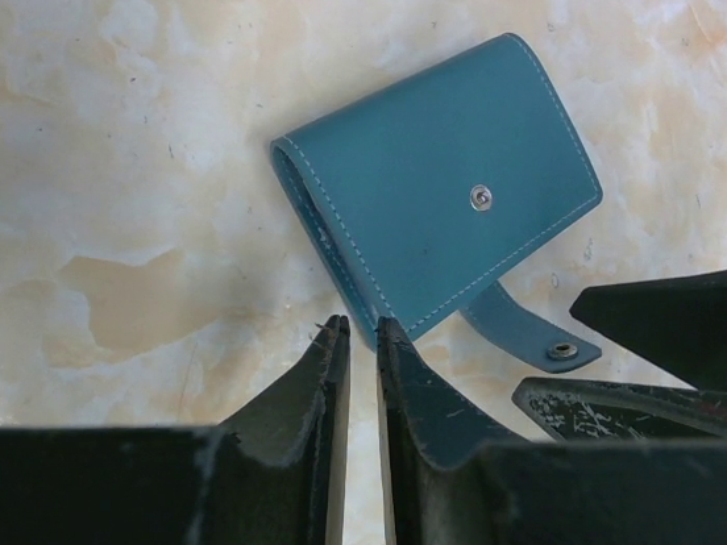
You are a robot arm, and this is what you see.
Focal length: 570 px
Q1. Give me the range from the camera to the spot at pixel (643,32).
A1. Looks like 10.8 inches.

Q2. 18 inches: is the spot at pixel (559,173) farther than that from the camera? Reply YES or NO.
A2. NO.

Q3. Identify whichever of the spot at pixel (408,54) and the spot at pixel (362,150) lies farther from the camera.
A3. The spot at pixel (408,54).

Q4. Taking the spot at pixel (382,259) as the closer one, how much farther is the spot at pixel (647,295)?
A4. 1.1 inches farther.

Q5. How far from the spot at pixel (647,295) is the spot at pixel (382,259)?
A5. Somewhere around 3.8 inches.

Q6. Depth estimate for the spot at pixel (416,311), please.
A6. Roughly 6.8 inches from the viewpoint.

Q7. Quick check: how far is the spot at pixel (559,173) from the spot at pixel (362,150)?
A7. About 3.0 inches.

